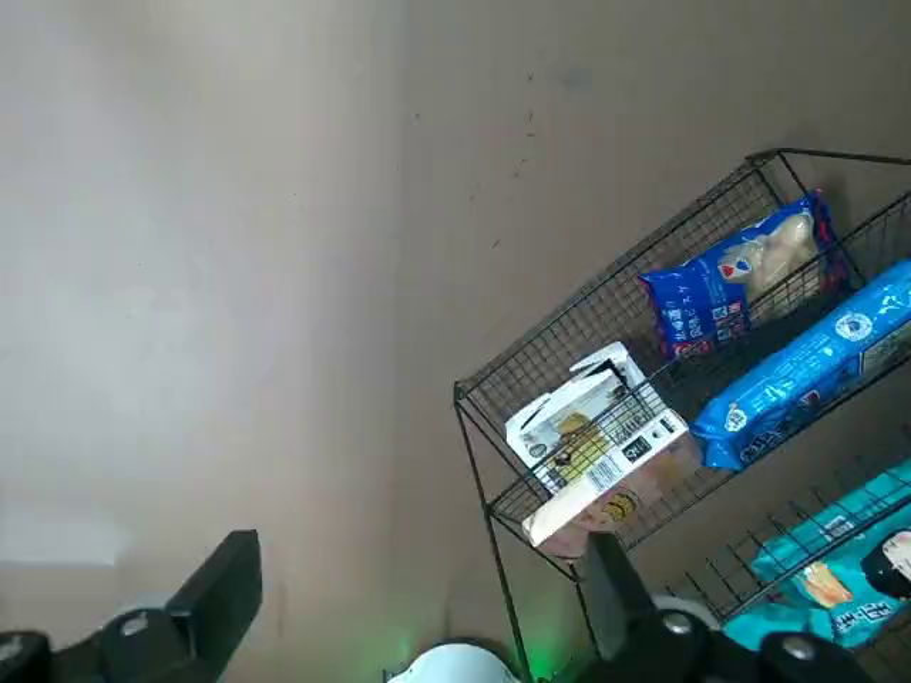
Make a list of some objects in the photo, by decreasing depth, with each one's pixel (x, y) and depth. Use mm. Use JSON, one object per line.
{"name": "black wire basket shelf", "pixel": [869, 197], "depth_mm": 574}
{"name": "white cardboard box", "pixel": [592, 411], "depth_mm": 566}
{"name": "blue snack bag", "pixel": [701, 303], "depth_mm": 545}
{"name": "white cardboard box", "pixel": [631, 475], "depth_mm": 430}
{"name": "long blue package", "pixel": [861, 336], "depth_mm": 401}
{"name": "black wire basket shelf", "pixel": [843, 501], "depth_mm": 262}
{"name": "long blue package", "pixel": [850, 562], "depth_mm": 237}

